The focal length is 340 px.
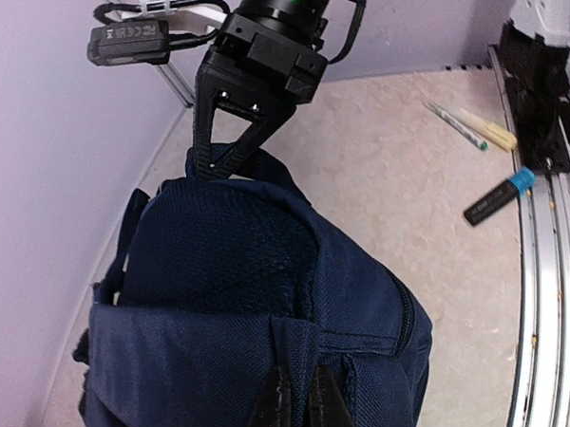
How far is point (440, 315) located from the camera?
1.022 ft

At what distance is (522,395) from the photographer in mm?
228

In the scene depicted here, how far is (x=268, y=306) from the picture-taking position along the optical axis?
0.356 ft

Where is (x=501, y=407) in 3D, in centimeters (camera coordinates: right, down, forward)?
(20.3, 18.4, 23.2)

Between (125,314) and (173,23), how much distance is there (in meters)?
0.165

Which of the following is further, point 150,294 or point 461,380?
point 461,380

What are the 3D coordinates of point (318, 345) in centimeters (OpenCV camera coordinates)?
(0.9, 3.6, 8.6)

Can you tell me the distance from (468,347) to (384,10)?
1.831 ft

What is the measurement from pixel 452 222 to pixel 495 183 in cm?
8.1

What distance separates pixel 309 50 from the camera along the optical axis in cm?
18.6

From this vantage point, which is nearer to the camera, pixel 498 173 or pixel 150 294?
pixel 150 294

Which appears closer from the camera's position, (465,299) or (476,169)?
(465,299)

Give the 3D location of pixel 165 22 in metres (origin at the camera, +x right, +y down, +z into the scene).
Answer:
(-0.072, -0.115, 0.171)

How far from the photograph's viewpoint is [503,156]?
372 millimetres

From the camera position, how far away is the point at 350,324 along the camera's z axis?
103 mm

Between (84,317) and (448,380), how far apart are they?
61.3cm

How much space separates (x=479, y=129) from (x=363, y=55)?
1.026 ft

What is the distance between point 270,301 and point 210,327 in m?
0.022

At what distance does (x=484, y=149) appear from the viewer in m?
0.389

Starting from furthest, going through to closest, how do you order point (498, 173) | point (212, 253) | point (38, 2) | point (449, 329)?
point (38, 2) → point (498, 173) → point (449, 329) → point (212, 253)

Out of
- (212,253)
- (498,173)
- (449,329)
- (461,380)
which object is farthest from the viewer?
(498,173)

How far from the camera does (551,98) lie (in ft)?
0.966

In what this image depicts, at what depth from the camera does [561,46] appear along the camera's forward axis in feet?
0.793
